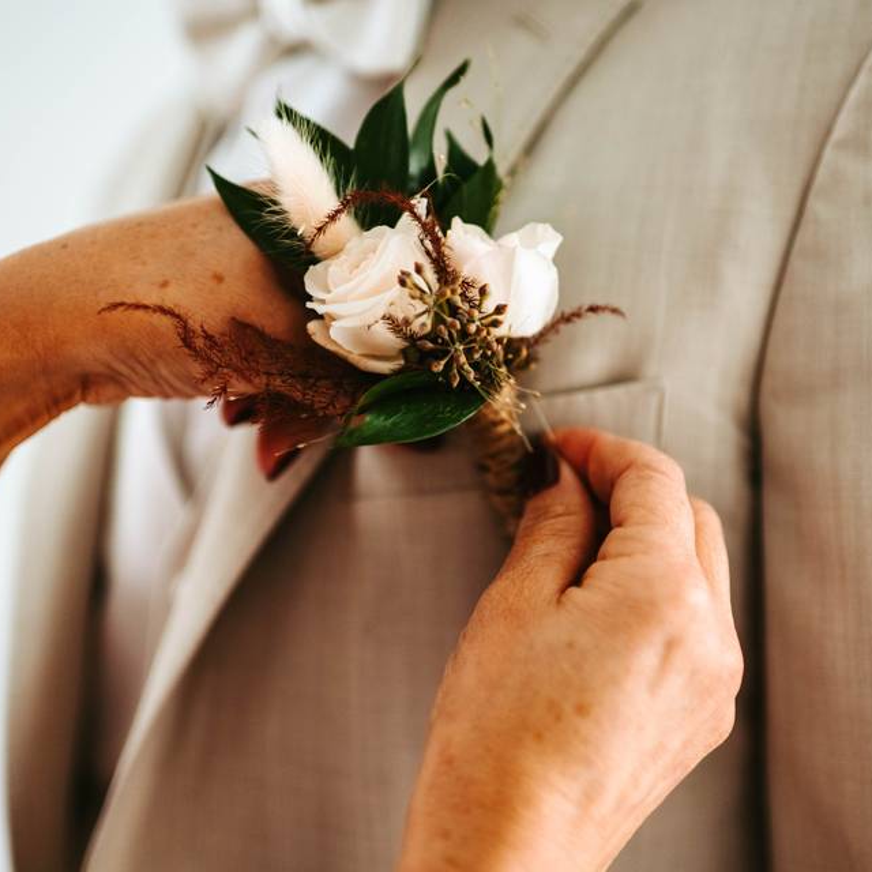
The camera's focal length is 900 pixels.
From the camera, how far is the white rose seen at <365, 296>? roughly 23.0 cm
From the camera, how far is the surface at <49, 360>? roughly 29.7 cm
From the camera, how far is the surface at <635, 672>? roughly 21.7 cm
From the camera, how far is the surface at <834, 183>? roughly 30.4 cm
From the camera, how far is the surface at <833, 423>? roughly 29.6 cm
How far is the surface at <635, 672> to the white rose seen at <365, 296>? roughly 11.5 cm
